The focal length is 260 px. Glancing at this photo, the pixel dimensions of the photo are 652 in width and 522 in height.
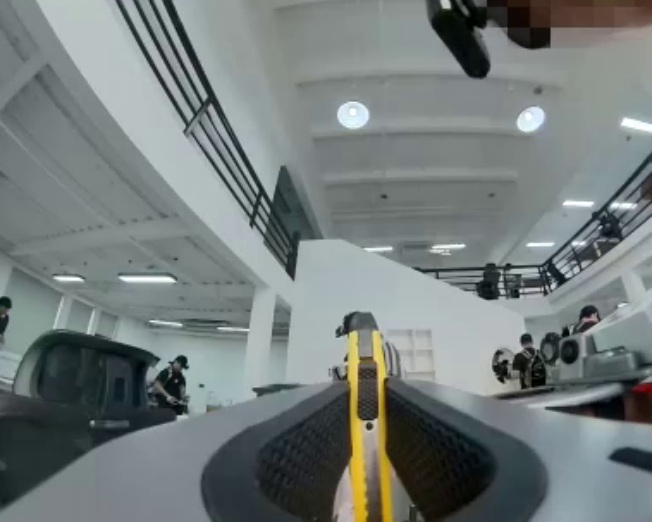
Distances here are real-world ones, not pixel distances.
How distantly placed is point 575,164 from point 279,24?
20.525 ft

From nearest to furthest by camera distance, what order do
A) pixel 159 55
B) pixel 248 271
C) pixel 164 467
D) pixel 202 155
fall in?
pixel 164 467, pixel 159 55, pixel 202 155, pixel 248 271

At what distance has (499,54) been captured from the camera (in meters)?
2.781

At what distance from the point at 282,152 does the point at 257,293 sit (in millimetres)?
2418

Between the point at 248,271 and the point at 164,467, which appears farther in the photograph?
the point at 248,271

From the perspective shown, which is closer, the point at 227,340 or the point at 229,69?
the point at 229,69

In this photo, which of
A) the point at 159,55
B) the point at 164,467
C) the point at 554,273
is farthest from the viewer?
the point at 554,273

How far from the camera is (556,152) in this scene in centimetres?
379.2

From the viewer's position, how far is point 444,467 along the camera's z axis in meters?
0.063

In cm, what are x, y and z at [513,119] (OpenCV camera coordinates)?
(329.7, -259.8, 356.9)

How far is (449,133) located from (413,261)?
3.170 metres

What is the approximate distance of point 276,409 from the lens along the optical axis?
0.083 m

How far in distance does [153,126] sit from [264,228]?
2297mm

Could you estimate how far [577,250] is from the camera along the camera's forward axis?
4196 millimetres

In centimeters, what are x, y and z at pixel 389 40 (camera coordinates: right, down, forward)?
(81.4, -322.1, 300.6)

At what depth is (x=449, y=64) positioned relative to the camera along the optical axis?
311.9 cm

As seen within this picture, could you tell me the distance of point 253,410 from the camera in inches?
3.21

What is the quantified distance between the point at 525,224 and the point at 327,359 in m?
5.725

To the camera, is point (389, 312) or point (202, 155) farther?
point (389, 312)

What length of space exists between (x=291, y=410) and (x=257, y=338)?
343.0 cm

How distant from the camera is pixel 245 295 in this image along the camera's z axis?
407.6 cm

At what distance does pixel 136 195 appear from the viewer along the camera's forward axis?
225.0 cm

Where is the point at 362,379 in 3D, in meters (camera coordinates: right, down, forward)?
(0.015, 0.052, 0.105)
